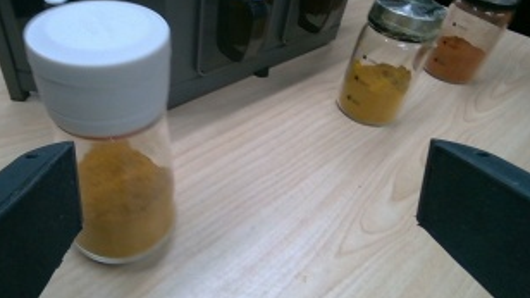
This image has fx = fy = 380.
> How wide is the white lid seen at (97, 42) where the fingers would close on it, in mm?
54 millimeters.
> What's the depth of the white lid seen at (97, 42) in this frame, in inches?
5.7 inches.
